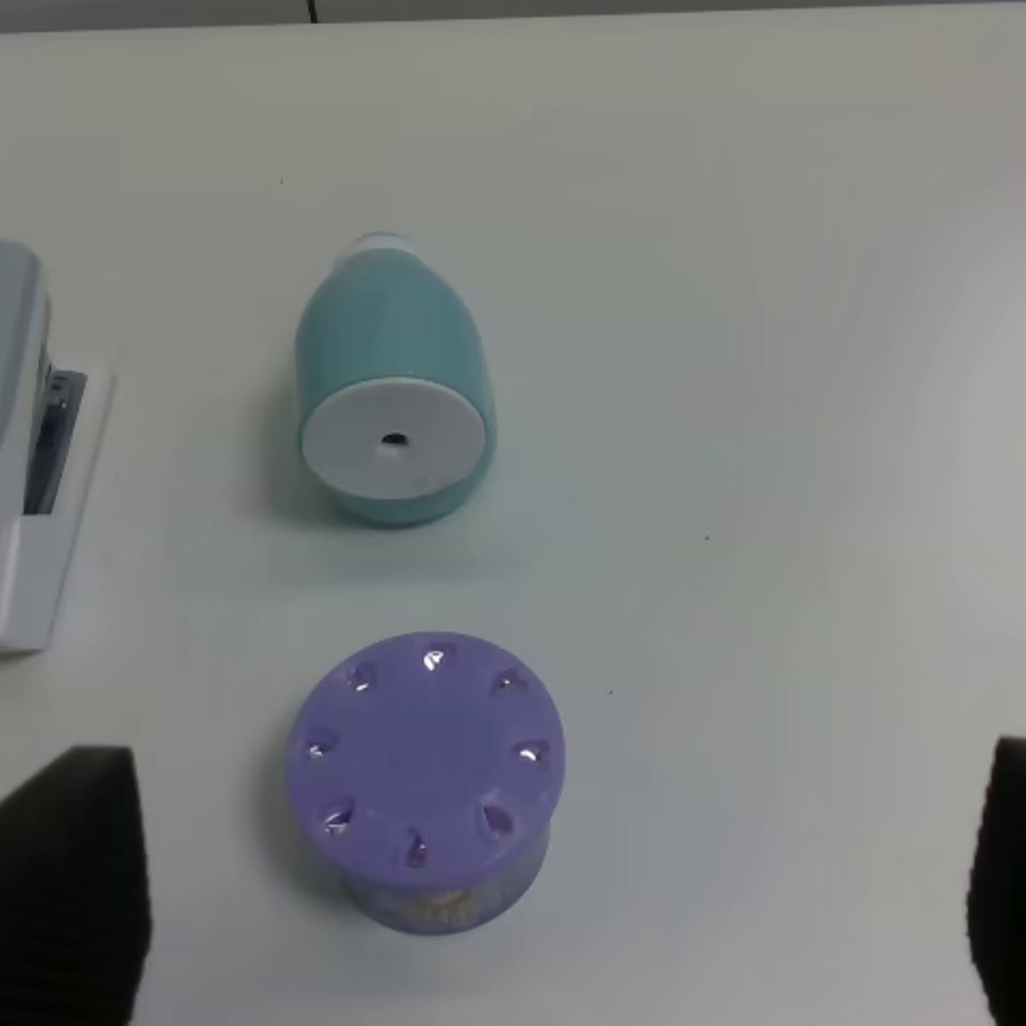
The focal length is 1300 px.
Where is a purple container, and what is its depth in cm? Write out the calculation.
Location: (420, 782)
Edges: (344, 662), (525, 888)
Size in pixels = √((525 − 344)² + (888 − 662)²) = 290 px
Physical size ≈ 8.1 cm
Distance from the camera = focal length × physical size / size in pixels = 1300 × 8.1 / 290 = 36.3 cm
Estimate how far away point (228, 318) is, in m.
0.533
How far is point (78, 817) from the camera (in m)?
0.103
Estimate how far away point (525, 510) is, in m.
0.474
